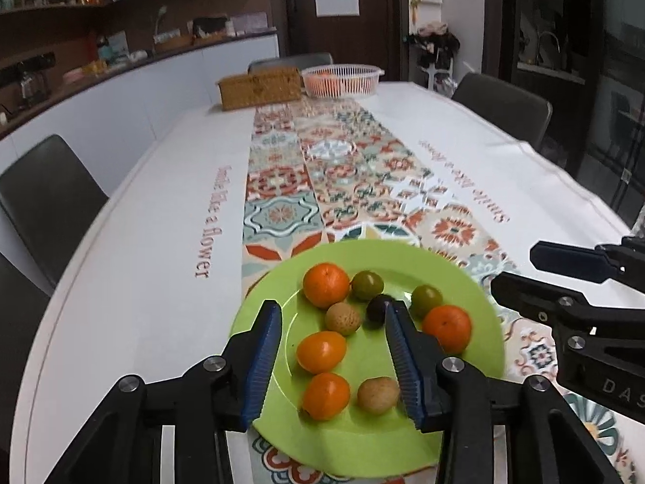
In this image, is the larger orange @ column 324, row 284 narrower than 20 millimeters? Reply YES or NO.
NO
How far from the camera would you say the larger orange @ column 324, row 284 is?
243 millimeters
How far off is the wicker box from whoever took this picture?
821 millimeters
